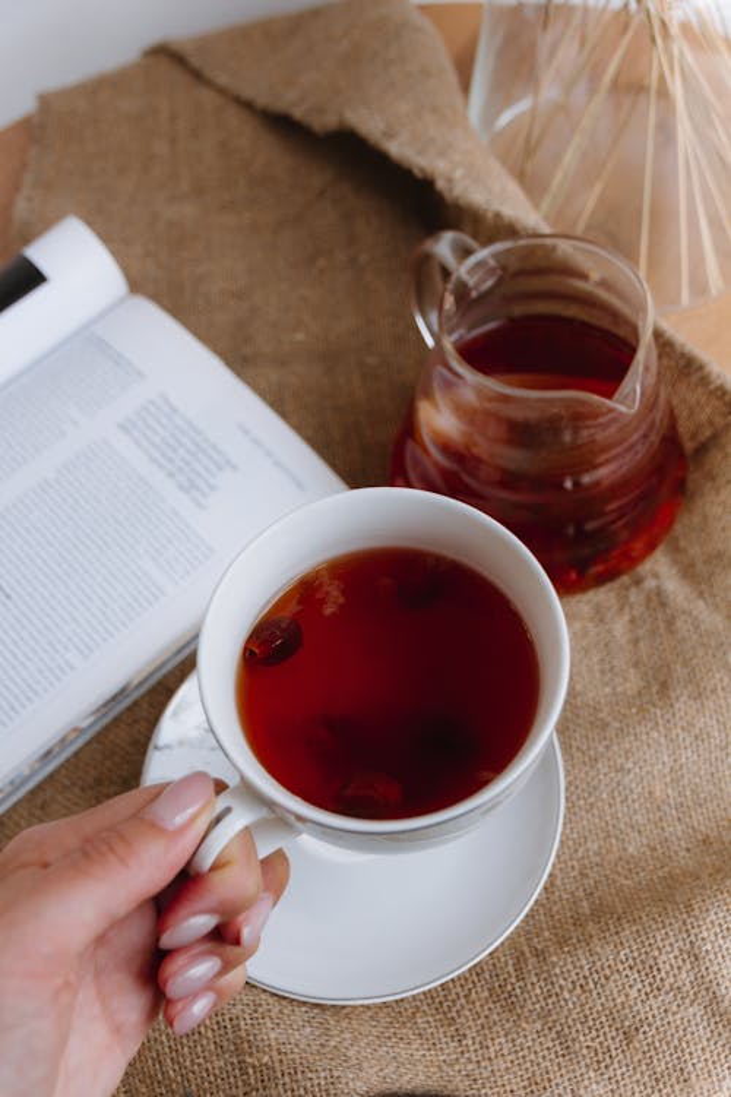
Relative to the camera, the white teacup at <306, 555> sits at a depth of 54 cm.
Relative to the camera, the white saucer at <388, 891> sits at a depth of 57 cm.
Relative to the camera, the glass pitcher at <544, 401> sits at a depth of 56 cm.
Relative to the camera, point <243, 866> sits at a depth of 50 cm.
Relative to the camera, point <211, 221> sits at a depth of 76 cm.
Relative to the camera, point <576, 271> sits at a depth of 61 cm.
